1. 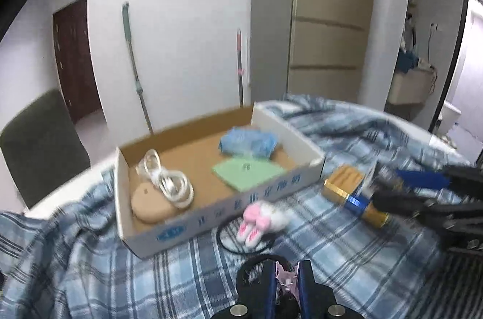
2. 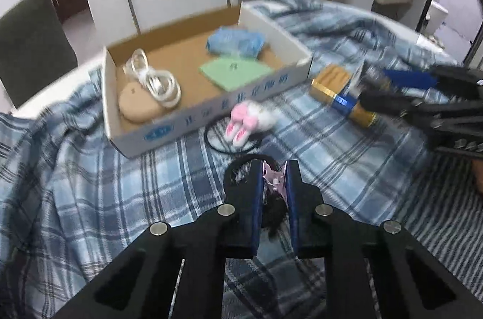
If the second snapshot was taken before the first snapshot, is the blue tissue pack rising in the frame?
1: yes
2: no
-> 2
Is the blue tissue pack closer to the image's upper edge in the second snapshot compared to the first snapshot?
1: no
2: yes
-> 2
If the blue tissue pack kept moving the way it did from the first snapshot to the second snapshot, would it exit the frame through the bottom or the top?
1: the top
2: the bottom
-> 1
